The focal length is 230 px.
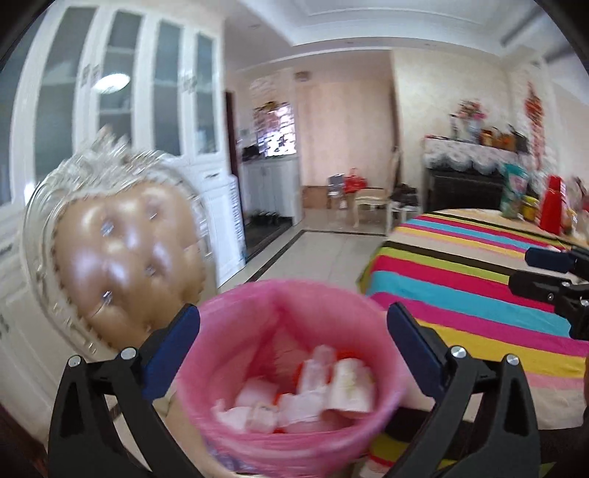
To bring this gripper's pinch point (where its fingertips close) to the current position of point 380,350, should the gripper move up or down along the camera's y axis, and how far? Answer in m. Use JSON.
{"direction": "down", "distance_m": 0.085}

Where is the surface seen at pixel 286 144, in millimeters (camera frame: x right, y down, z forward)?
(-113, -1464, 3195)

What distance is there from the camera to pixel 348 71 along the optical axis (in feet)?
9.311

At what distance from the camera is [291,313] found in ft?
1.050

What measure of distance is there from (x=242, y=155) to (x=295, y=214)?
1211 mm

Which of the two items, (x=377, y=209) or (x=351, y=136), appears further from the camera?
(x=351, y=136)

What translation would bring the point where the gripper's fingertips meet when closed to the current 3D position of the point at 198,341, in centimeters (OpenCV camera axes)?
(-10.9, 8.0, 9.8)

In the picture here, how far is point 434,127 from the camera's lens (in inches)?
82.33

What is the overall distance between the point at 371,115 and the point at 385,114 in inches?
10.56

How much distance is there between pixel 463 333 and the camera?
0.695 feet

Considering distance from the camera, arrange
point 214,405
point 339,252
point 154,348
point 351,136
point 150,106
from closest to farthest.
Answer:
point 154,348
point 214,405
point 150,106
point 339,252
point 351,136

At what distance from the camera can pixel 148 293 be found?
0.403 metres

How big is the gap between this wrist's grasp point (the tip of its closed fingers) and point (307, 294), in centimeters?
18.1

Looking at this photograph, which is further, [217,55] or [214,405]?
[217,55]

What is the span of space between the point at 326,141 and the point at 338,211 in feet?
4.465

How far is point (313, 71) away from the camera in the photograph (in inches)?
112.54

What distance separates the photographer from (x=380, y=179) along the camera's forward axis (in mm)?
3754

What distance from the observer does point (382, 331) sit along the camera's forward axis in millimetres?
223

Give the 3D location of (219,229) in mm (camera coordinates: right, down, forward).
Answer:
(-598, -98, 1757)

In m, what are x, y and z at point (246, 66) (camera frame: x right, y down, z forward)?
(-0.692, -2.570, 2.540)

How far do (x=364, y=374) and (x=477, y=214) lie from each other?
85.4 centimetres

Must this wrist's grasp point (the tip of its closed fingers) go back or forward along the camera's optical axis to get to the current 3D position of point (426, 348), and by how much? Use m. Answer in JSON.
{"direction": "back", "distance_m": 0.061}

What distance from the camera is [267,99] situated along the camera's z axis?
3008mm

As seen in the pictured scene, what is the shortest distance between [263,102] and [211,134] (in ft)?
6.667

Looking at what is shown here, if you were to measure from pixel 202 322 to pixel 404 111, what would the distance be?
2939mm

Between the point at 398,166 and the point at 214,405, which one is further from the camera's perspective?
the point at 398,166

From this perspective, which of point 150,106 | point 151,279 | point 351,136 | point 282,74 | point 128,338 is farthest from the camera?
point 351,136
